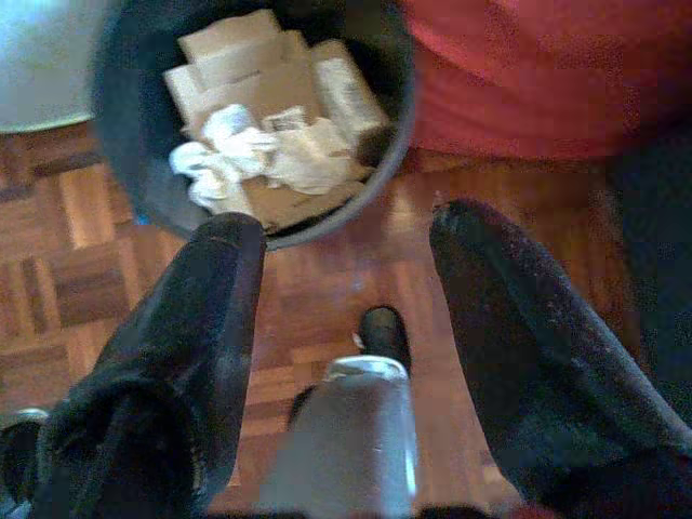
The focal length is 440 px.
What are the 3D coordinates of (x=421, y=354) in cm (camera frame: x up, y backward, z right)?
(-14.5, -63.8, 10.9)

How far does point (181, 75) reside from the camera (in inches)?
18.66

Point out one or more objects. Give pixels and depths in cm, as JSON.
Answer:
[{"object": "bin", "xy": [124, 76], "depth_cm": 43.5}]

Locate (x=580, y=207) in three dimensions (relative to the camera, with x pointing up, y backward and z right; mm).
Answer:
(68, -625, 335)

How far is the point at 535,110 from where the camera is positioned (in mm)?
490

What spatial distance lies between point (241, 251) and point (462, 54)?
0.39 m

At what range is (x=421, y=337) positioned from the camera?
0.64 metres

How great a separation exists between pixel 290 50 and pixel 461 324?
49.9 centimetres

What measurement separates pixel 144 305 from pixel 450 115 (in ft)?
1.70

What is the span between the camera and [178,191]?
19.09 inches

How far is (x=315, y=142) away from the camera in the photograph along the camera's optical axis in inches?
20.92

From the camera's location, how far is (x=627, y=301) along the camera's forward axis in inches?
24.47

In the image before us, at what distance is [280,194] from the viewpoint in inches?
20.05

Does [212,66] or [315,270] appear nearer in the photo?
[212,66]

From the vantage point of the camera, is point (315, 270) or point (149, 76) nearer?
point (149, 76)

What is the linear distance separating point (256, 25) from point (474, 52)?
24.1 cm

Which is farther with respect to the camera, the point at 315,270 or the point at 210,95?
the point at 315,270

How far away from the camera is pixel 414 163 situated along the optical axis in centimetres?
63.7
